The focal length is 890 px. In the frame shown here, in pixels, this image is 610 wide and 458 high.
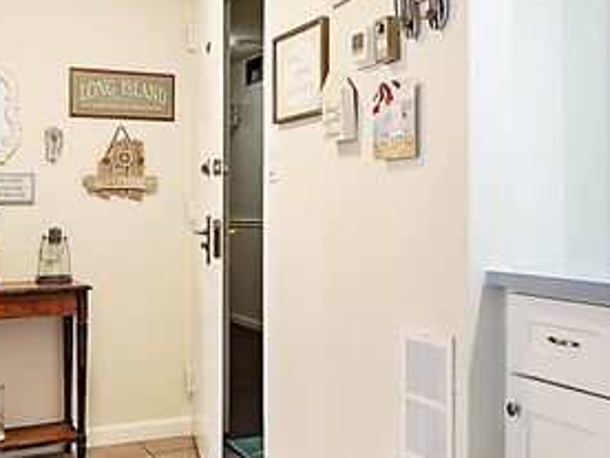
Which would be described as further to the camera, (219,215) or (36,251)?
(36,251)

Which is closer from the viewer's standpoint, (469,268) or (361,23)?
(469,268)

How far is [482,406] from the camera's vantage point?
2.24m

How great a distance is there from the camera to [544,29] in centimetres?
252

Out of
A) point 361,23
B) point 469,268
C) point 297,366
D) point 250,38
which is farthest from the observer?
point 250,38

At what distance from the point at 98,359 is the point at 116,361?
87mm

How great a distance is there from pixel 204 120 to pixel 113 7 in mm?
990

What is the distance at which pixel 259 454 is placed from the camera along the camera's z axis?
401 cm

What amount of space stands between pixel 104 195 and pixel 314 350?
5.68 ft

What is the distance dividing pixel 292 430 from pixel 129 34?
2.20m

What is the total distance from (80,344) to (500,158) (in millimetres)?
2444

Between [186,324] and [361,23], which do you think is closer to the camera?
[361,23]

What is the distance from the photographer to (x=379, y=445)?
8.78ft

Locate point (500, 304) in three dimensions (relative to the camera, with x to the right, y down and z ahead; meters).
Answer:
(0.50, 0.19, 2.25)

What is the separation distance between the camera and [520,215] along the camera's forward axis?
8.04 ft

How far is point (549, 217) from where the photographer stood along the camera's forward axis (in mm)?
2493

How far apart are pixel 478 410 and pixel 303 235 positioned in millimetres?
1138

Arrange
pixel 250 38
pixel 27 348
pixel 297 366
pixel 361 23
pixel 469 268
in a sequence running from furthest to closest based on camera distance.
pixel 250 38, pixel 27 348, pixel 297 366, pixel 361 23, pixel 469 268

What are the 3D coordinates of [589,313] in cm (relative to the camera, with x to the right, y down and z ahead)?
(63, 18, 192)

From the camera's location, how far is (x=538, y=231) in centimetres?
248

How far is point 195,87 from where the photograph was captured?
14.6 feet

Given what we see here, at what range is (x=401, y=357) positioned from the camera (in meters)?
2.54

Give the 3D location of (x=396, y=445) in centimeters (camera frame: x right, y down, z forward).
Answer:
(27, 63, 258)
